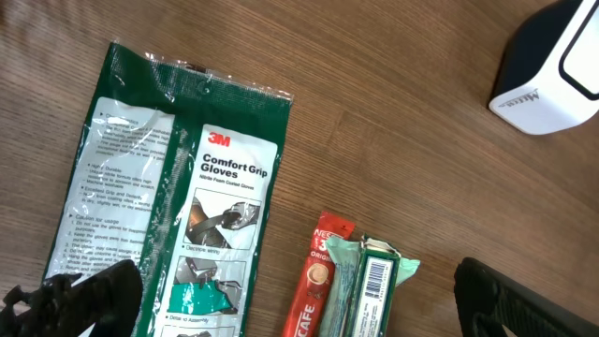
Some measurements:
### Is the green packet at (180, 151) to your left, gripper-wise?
Yes.

